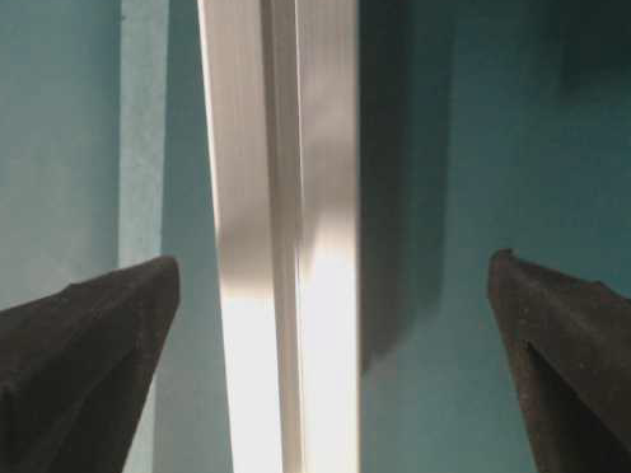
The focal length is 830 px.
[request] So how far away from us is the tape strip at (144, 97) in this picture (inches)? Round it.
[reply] Roughly 9 inches.
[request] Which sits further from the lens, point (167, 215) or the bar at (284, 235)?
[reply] Point (167, 215) sits farther back.
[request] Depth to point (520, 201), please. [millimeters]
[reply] Point (520, 201) sits about 225 millimeters away.
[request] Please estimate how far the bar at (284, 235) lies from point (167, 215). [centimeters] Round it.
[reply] About 7 centimeters.
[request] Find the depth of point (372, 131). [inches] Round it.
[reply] Roughly 9 inches.
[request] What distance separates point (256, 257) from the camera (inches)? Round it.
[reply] 7 inches or so.
